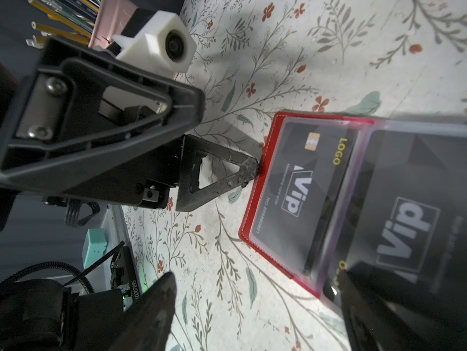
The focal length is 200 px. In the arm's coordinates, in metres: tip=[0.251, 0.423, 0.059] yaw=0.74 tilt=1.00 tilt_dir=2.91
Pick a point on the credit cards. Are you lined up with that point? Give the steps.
Credit cards: pixel (305, 188)
Where the gripper would land if it went straight down: (299, 276)
Gap right in the picture ≈ 0.010 m
Gap up in the picture ≈ 0.049 m
Picture right, in the arm's axes = (cos(yaw), sin(yaw)) = (cos(0.74), sin(0.74)) = (0.738, 0.674)
Picture up, in the arm's axes = (-sin(yaw), cos(yaw)) = (-0.674, 0.738)
Move = gap right × picture right + gap up × picture up = 0.010 × (0.738, 0.674) + 0.049 × (-0.674, 0.738) = (-0.026, 0.043) m
Goal = tip + move = (0.251, 0.423) + (-0.026, 0.043) = (0.225, 0.466) m
Distance to move = √((-0.026)² + 0.043²) = 0.050 m
Lined up (within 0.02 m)? 0.050 ≥ 0.02, so no
